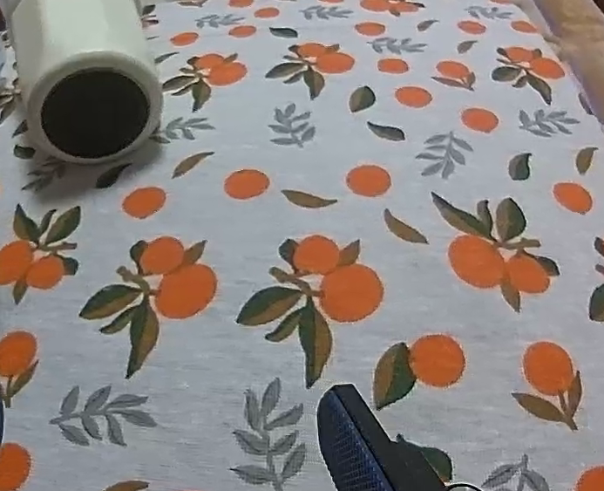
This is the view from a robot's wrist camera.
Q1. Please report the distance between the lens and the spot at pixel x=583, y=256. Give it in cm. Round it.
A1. around 21 centimetres

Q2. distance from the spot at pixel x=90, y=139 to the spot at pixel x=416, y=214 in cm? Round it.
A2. around 16 centimetres

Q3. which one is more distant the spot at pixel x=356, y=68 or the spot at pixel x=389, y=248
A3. the spot at pixel x=356, y=68

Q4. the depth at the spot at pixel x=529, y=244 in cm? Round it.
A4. around 21 centimetres

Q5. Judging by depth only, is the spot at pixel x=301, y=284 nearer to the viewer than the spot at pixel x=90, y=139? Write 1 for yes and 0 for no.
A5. 1

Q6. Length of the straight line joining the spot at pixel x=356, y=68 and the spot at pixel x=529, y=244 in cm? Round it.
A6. around 15 centimetres

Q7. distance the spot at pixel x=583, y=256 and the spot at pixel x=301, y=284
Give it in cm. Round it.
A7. around 12 centimetres

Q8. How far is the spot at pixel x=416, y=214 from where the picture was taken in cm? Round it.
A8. around 23 centimetres

